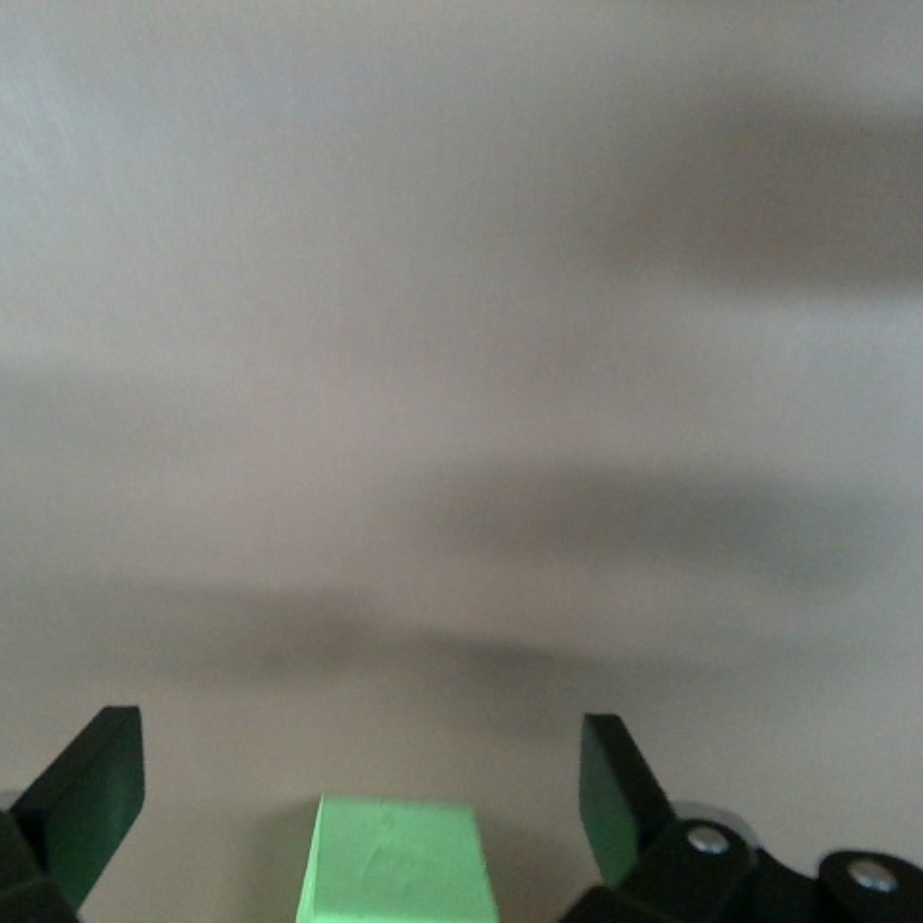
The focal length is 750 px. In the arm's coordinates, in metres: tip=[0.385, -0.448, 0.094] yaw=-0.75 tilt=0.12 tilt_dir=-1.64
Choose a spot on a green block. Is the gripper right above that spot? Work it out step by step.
Green block: pixel (389, 860)
Going straight down, the gripper lands at: (359, 592)
Error right in the image ≈ 0.007 m
Error up in the image ≈ -0.087 m
Image right, in the arm's axes = (cos(yaw), sin(yaw)) = (cos(-0.75), sin(-0.75)) = (0.732, -0.682)
Image up, in the arm's axes = (-sin(yaw), cos(yaw)) = (0.682, 0.732)
Move = error right × image right + error up × image up = 0.007 × (0.732, -0.682) + (-0.087) × (0.682, 0.732) = (-0.054, -0.068) m
Target = tip + move = (0.385, -0.448) + (-0.054, -0.068) = (0.331, -0.516) m
Length of the move = √((-0.054)² + (-0.068)²) = 0.087 m
Lined up (within 0.02 m)? 0.087 ≥ 0.02, so no
